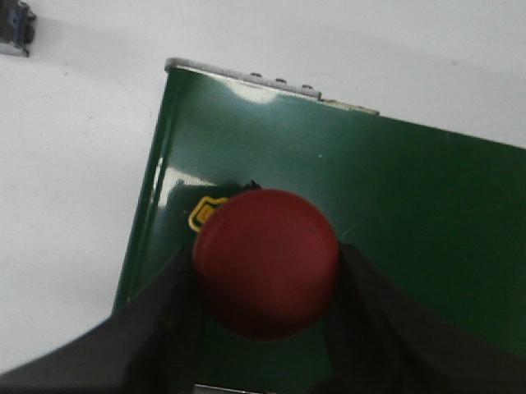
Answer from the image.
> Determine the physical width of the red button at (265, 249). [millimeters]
39 mm
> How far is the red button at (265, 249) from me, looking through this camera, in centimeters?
10.5 cm
